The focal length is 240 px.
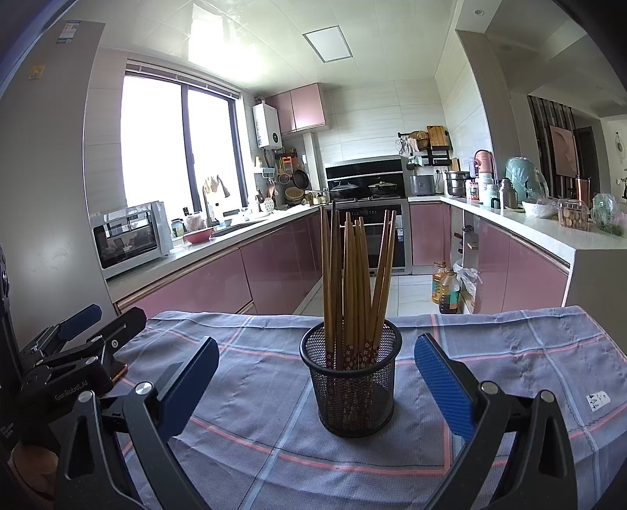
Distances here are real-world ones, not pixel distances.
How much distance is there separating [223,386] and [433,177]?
98.00 inches

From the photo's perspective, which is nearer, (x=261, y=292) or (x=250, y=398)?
(x=250, y=398)

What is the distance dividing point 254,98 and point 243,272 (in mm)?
2236

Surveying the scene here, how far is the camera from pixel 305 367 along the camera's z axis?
30.9 cm

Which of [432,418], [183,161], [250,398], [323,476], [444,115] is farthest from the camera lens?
[444,115]

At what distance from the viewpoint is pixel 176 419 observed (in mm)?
67

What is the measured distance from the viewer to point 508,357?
0.725 feet

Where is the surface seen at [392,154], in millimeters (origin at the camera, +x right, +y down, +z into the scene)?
(909, -1361, 2467)

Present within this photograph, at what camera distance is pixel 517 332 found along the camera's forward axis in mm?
255

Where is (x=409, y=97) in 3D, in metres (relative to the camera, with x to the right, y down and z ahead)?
(1.128, -2.057, 2.137)

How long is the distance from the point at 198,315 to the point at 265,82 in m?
2.609

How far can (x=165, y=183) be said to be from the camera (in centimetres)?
140.1

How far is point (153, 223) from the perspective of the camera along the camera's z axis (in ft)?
2.714

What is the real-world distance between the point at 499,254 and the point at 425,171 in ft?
6.412

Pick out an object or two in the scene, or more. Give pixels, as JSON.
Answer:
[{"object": "black wire-mesh cup", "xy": [353, 387]}]

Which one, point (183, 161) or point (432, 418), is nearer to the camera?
point (432, 418)

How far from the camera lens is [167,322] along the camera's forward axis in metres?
0.468

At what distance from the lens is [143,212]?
0.783 metres
